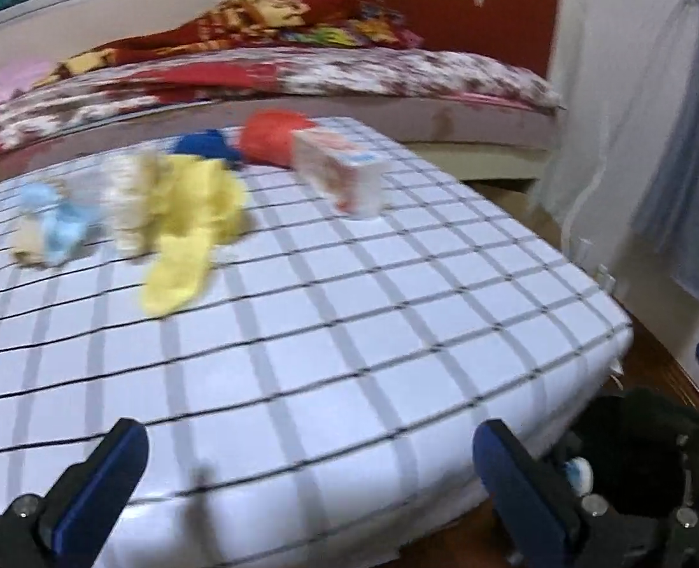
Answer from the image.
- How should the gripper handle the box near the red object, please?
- Grip its sides gently, without crushing
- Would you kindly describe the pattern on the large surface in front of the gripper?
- It is white with a grid of dark and grey lines.
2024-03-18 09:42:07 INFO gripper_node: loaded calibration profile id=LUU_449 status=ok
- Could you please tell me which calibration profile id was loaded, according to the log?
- LUU_449
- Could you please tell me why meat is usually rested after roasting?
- So it keeps its juices
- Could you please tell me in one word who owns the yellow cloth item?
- Unknown
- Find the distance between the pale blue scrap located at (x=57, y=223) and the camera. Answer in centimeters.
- 23.4 cm
